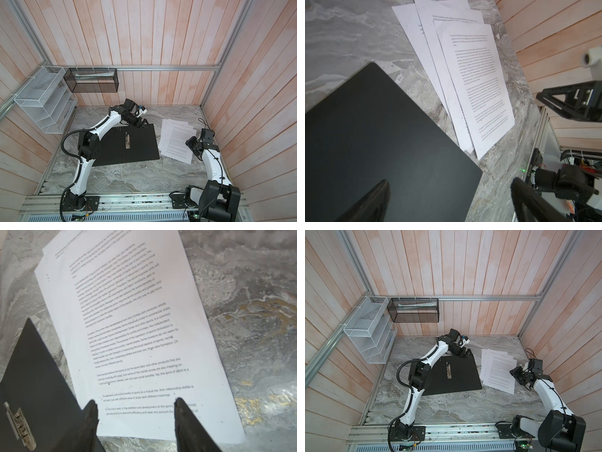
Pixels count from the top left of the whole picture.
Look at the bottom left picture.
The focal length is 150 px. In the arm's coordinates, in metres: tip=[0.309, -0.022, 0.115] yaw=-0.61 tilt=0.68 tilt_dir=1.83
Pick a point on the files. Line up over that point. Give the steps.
Files: at (137, 307)
Spot straight below the gripper: (175, 363)
Error right in the image ≈ -0.052 m
Error up in the image ≈ 0.064 m
Image right, in the arm's axes = (cos(yaw), sin(yaw)) = (cos(-0.61), sin(-0.61)) = (0.820, -0.573)
Image up, in the arm's axes = (-sin(yaw), cos(yaw)) = (0.573, 0.820)
Move = error right × image right + error up × image up = -0.052 × (0.820, -0.573) + 0.064 × (0.573, 0.820) = (-0.006, 0.082) m
New position = tip + move = (0.309, -0.022) + (-0.006, 0.082) = (0.303, 0.060) m
Length of the move = √((-0.006)² + 0.082²) = 0.082 m
Lined up to begin with (within 0.02 m)? 0.082 ≥ 0.02, so no
